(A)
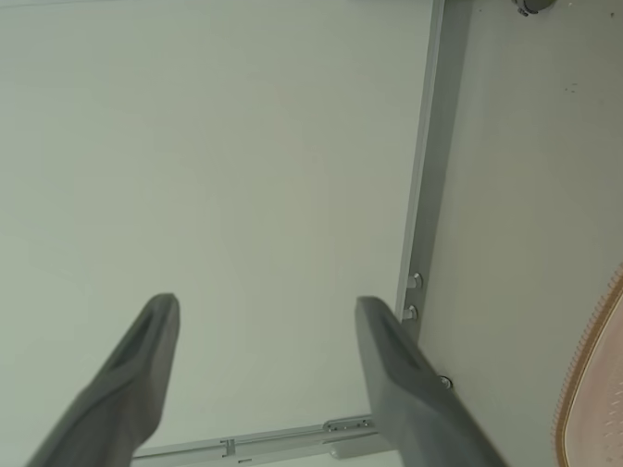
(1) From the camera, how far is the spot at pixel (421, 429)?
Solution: 7.7 centimetres
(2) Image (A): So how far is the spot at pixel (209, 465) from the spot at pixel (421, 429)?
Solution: 104.2 centimetres
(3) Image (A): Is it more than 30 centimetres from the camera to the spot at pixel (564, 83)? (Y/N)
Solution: Y
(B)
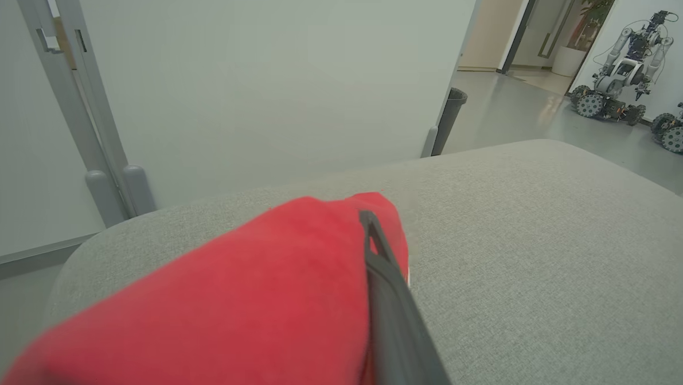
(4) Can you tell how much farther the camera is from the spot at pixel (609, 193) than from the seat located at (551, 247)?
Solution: 15.8 centimetres
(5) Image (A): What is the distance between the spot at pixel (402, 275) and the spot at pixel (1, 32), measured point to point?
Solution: 84.6 centimetres
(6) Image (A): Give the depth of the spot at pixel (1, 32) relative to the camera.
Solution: 64.5 centimetres
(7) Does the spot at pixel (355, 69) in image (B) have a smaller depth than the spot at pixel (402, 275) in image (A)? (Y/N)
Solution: Y
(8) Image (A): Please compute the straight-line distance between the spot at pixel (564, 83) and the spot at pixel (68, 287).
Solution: 87.0 centimetres
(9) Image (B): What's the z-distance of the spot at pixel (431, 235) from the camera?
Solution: 34.4 centimetres
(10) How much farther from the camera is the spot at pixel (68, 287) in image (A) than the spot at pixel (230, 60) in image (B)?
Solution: 23.9 centimetres
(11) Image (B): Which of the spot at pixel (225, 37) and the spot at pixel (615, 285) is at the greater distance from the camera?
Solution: the spot at pixel (225, 37)
